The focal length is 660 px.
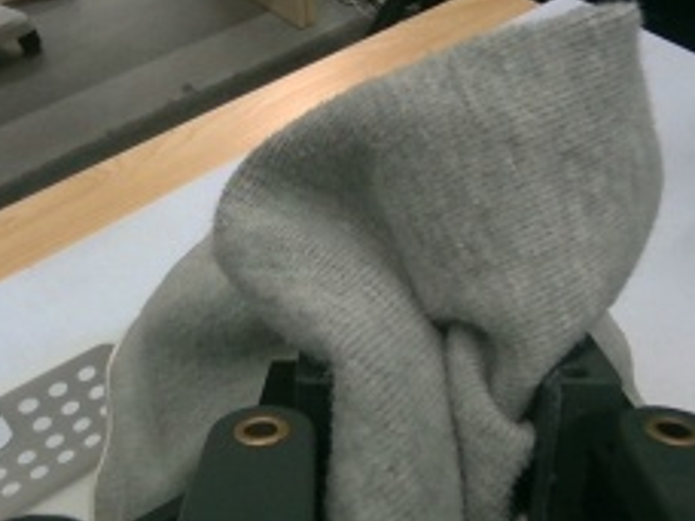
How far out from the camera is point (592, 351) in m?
0.085

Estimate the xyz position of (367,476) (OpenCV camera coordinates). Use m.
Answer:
(0.002, 0.025, 0.075)

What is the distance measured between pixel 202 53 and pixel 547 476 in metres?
1.925

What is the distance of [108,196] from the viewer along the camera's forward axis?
55.4cm

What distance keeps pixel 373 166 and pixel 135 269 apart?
419 mm

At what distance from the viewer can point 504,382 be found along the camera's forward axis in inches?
3.31

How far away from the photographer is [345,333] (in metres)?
0.082

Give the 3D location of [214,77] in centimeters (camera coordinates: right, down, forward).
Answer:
(-34.8, -48.3, 178.4)

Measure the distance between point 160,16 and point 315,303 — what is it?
6.969ft

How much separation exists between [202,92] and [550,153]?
1756 millimetres

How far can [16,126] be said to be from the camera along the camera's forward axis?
1672 mm

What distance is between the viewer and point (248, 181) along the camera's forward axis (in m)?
0.091

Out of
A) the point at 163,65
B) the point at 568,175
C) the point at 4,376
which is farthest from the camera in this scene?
the point at 163,65

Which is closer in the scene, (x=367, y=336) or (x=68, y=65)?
(x=367, y=336)

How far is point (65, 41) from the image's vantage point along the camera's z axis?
1.932 m

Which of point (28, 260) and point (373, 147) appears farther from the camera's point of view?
point (28, 260)

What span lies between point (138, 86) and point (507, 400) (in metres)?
1.836

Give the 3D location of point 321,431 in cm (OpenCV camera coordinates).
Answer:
(-0.3, 2.1, 8.1)

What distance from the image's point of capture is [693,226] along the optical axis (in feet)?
1.569

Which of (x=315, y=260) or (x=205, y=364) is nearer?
(x=315, y=260)

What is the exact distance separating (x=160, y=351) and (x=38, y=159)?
1.624 meters

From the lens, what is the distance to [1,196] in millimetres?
1522

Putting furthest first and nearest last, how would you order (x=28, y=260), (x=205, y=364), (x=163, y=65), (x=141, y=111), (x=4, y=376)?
(x=163, y=65), (x=141, y=111), (x=28, y=260), (x=4, y=376), (x=205, y=364)
